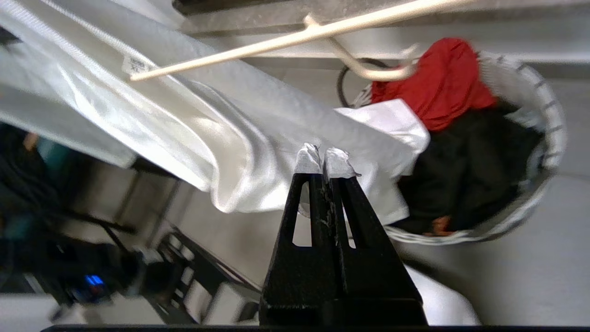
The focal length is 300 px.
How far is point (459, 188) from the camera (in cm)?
47.4
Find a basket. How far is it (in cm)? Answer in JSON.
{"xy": [515, 82], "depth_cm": 47.3}
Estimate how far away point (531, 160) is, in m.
0.408
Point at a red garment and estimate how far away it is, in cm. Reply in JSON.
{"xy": [443, 90], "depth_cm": 49.7}
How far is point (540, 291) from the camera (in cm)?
55.6
